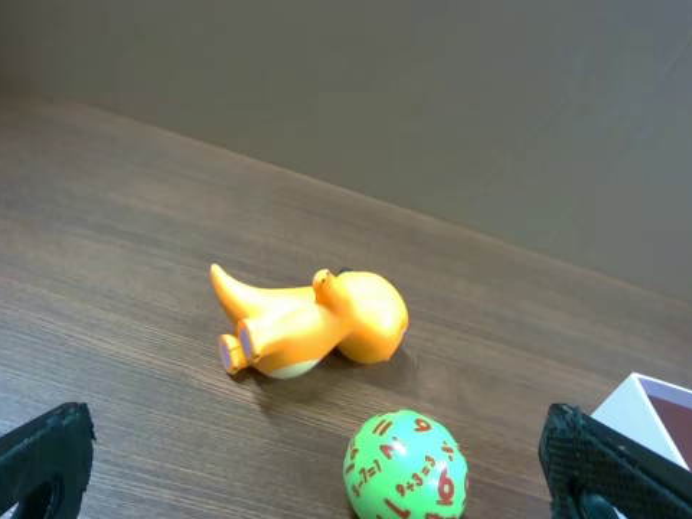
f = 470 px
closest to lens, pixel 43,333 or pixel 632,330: Pixel 43,333
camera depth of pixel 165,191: 48.8 cm
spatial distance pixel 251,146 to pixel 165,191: 16.8 cm
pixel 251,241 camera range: 46.0 cm
